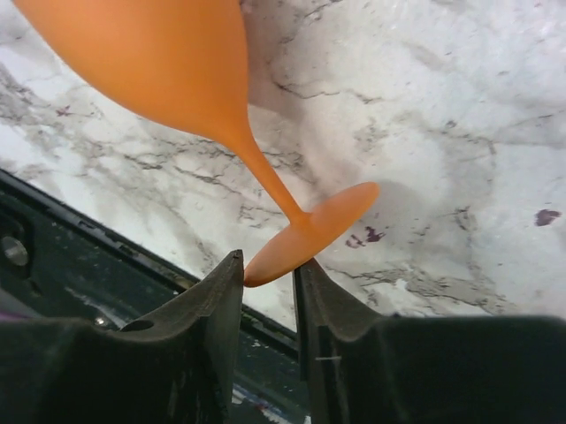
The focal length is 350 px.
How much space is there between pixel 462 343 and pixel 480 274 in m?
0.168

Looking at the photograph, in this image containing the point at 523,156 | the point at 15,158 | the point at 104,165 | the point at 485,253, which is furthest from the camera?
the point at 15,158

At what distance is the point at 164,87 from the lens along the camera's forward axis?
0.117m

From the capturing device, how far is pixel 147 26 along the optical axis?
0.107m

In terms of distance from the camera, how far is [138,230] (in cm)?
25.5

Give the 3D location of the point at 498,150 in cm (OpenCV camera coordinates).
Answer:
(9.5, -2.8, 15.3)

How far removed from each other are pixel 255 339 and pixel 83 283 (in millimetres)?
167

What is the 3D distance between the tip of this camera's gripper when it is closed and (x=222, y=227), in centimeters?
8.5

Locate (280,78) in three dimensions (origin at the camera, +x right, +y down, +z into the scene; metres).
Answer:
(-0.002, -0.069, 0.174)

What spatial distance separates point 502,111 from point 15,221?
0.367 metres

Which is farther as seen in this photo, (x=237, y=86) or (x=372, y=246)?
(x=372, y=246)

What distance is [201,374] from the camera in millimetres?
74

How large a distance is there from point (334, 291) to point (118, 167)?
0.651 feet

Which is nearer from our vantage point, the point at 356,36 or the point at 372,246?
the point at 356,36

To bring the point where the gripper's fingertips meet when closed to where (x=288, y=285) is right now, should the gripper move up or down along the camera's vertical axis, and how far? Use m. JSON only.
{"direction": "down", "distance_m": 0.027}

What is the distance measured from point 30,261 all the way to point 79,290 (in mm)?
58

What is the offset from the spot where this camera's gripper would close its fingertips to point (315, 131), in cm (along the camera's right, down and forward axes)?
(2.1, -6.2, 3.0)

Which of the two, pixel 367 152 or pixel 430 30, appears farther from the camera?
pixel 367 152

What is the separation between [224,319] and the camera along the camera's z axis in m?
0.099

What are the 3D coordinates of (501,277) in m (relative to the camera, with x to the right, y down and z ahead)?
(0.109, 0.032, 0.173)

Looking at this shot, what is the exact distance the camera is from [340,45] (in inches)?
6.26

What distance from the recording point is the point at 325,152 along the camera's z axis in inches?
7.13

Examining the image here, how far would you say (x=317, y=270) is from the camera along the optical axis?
118mm

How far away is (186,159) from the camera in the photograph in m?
0.215

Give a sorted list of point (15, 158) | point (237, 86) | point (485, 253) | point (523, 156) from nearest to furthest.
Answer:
point (237, 86), point (523, 156), point (485, 253), point (15, 158)

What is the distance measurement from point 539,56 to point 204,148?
166 mm

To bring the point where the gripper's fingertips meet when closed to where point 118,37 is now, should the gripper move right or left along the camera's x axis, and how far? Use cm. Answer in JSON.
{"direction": "left", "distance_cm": 4.6}
